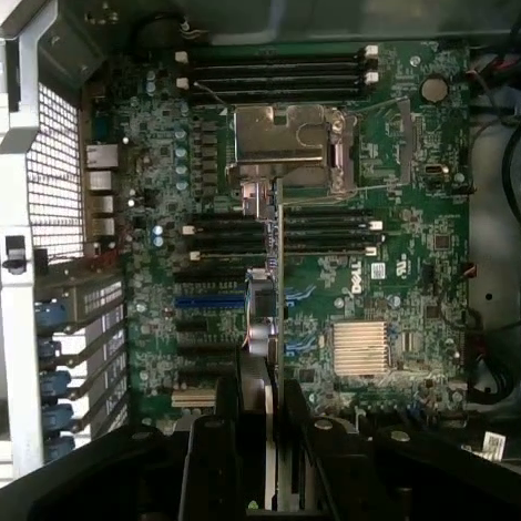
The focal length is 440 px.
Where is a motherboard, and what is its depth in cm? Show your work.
Pixel: (197, 122)
Edge pixels: (112, 241), (466, 228)
Span in the image = √((466 − 112)² + (241 − 228)²) = 354 px
Physical span ≈ 28.8 cm
Depth = focal length × physical span ÷ span in the image = 440 × 28.8 ÷ 354 = 35.8 cm
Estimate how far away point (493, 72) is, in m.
0.34
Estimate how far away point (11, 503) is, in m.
0.07
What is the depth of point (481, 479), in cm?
8.3
